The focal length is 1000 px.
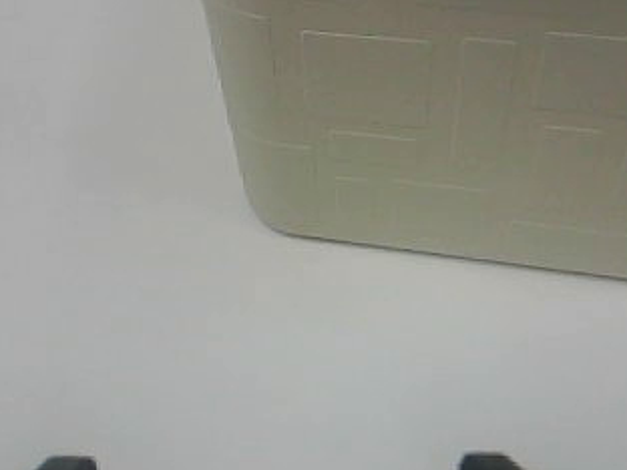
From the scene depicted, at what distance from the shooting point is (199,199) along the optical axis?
50.1cm

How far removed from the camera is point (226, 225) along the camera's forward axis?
488mm

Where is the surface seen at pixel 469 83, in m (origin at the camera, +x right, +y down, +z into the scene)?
(0.057, -0.055, 0.372)

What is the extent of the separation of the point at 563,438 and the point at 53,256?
24.6cm

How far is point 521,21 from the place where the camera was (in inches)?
13.53

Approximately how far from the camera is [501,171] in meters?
0.410

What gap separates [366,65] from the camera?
37.4cm

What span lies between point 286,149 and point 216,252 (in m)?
0.078

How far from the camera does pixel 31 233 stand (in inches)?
19.17

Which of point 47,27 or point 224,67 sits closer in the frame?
point 224,67

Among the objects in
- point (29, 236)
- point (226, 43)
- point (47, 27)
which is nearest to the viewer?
point (226, 43)

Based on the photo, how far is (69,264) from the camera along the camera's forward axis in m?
0.473

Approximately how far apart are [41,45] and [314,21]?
0.285 m

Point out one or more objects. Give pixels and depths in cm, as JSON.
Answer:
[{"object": "beige bin", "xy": [523, 61], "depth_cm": 35.8}]

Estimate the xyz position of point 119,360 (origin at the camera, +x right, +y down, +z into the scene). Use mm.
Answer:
(-85, 55, 435)

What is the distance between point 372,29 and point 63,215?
0.208 meters

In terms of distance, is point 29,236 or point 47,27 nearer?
point 29,236

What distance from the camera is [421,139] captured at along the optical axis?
1.319ft
